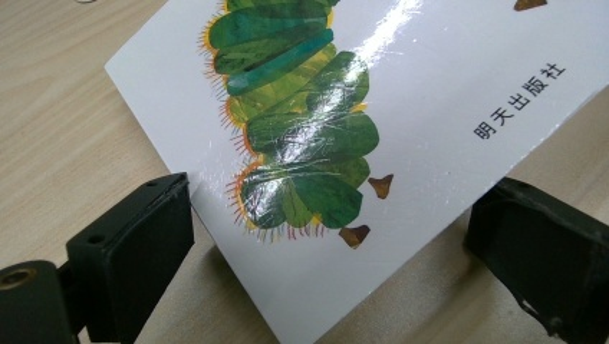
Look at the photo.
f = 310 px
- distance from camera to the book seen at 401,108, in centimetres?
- About 7.6 centimetres.
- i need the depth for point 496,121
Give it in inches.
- Maybe 2.7 inches.
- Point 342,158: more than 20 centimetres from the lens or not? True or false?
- False.
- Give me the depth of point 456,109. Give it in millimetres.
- Point 456,109 sits about 72 millimetres away.
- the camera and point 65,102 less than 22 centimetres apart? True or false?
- True.
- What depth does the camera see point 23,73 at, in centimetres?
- It's 15.1 centimetres away.
